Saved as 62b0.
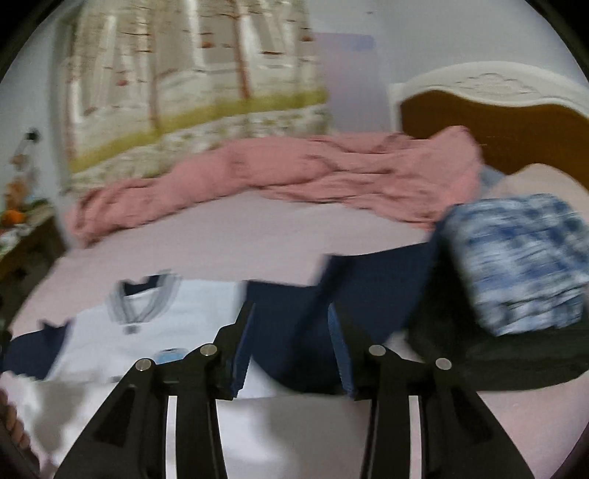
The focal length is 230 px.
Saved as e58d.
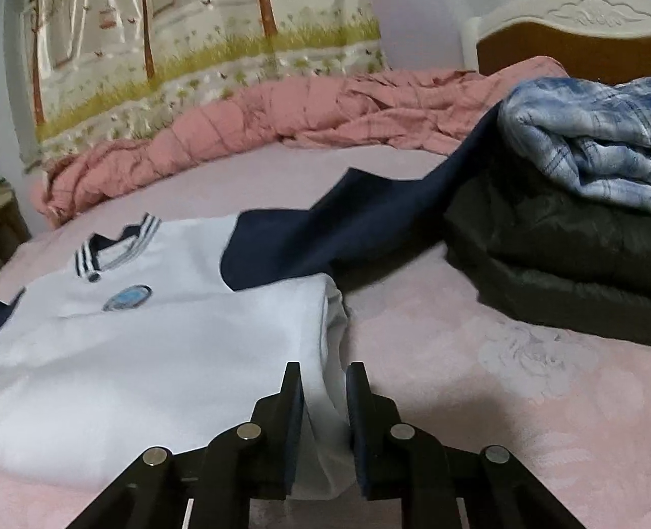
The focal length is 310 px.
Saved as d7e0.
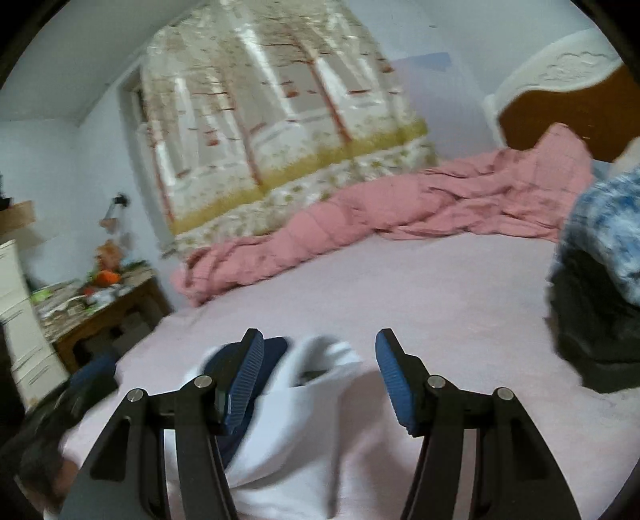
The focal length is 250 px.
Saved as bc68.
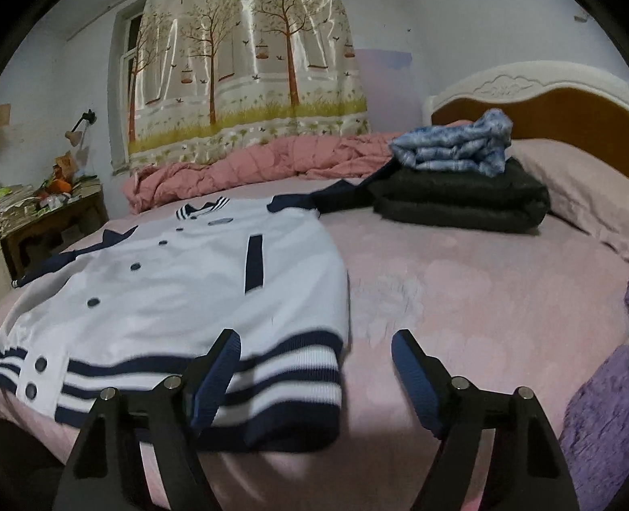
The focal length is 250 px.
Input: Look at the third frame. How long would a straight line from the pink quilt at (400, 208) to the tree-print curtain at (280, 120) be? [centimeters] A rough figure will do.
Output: About 72 centimeters.
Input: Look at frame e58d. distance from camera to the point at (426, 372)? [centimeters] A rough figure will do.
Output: About 15 centimeters.
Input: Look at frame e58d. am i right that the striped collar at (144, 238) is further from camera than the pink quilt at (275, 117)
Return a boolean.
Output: False
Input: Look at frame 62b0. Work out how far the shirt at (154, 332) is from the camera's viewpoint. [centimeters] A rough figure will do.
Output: About 31 centimeters.
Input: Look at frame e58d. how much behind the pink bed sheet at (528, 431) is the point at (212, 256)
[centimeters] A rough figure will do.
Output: About 23 centimeters.
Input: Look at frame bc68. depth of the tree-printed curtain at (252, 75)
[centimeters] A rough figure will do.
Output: About 110 centimeters.
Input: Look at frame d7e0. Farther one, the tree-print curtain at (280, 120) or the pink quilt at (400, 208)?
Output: The tree-print curtain.
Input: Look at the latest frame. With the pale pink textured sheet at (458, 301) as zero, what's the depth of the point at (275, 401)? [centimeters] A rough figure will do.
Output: About -7 centimeters.
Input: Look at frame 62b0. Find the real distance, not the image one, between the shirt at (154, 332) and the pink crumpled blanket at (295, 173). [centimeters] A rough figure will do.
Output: About 61 centimeters.
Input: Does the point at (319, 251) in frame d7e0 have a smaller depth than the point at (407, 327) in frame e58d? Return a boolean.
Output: False
